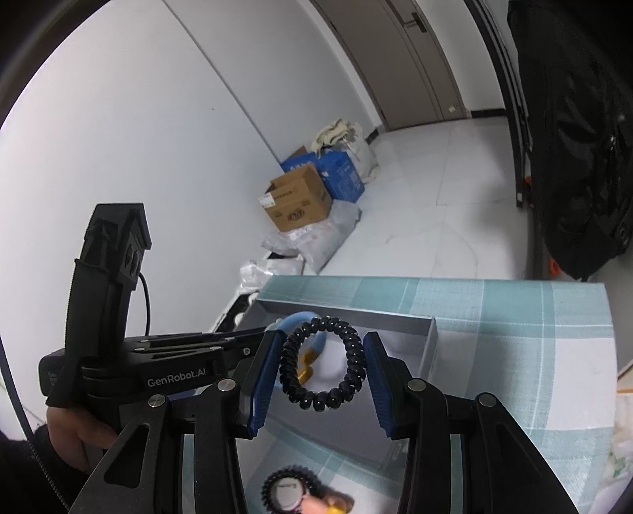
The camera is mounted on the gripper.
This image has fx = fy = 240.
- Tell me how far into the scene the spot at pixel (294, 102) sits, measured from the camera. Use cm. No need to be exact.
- The depth is 126 centimetres.
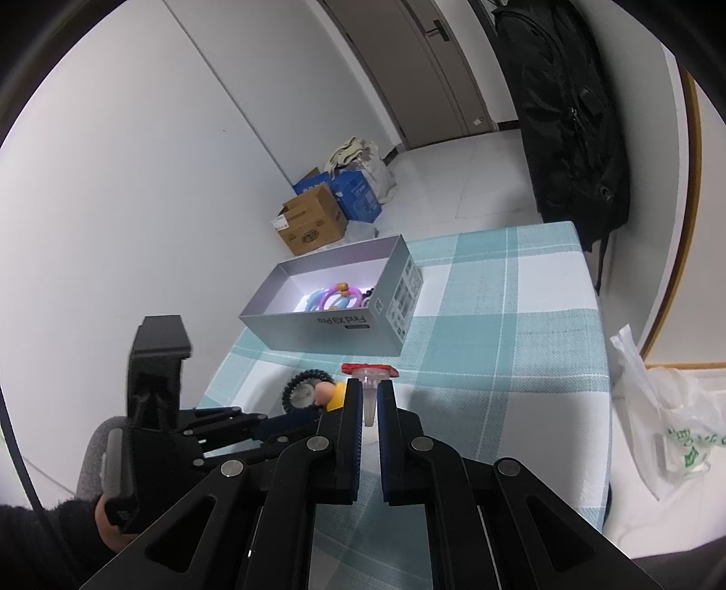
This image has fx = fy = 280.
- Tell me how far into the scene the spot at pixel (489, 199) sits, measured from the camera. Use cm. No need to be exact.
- The depth is 112 centimetres.
